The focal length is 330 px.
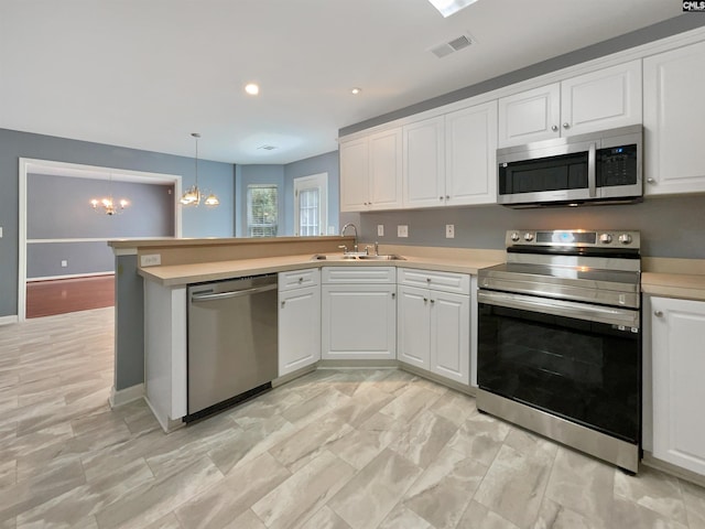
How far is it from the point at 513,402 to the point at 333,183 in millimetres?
4406

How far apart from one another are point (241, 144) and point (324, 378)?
3890mm

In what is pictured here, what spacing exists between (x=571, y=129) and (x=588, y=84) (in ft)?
0.86

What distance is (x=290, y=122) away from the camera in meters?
4.00

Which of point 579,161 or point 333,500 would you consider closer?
point 333,500

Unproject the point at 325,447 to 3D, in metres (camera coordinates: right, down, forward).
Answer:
(-0.15, 1.00, 1.80)

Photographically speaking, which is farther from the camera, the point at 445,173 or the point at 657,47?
the point at 445,173

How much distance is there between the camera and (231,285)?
212 cm

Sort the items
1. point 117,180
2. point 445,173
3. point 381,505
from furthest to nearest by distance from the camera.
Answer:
point 117,180 → point 445,173 → point 381,505

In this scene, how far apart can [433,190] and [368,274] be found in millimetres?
907

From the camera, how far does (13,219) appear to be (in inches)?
167

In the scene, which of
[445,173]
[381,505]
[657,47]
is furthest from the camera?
[445,173]

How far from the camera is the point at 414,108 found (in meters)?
3.30

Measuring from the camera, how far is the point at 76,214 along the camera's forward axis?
8.10m

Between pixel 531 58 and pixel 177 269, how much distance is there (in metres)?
2.92

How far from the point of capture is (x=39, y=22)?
6.93 ft

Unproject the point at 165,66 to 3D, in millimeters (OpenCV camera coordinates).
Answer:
(-1477, -1565, 2629)

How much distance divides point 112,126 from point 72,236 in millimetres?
5596

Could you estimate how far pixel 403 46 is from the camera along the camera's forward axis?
7.61 ft

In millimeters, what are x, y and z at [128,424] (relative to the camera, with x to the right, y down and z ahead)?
(-1374, 983, 2037)

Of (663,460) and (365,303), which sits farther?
(365,303)

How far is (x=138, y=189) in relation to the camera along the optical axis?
8.84 meters

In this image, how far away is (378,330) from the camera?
9.02 feet
